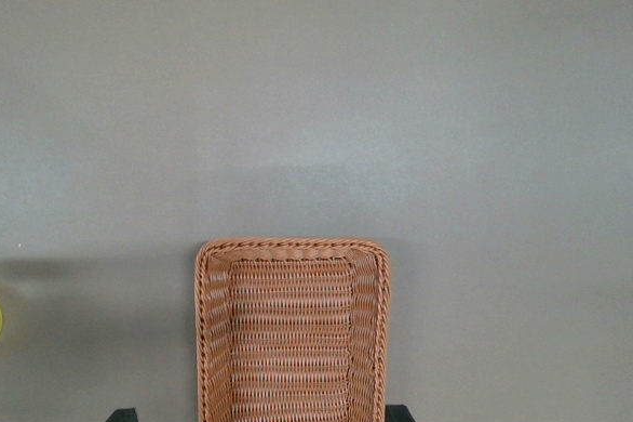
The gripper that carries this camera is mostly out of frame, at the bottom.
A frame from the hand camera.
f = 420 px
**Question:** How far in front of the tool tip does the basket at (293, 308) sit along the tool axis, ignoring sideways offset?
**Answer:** 41.3 cm

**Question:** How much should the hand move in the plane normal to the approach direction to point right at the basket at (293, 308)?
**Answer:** 1.9 cm to the right and 5.4 cm down

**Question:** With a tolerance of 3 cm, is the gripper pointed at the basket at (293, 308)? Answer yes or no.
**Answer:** no

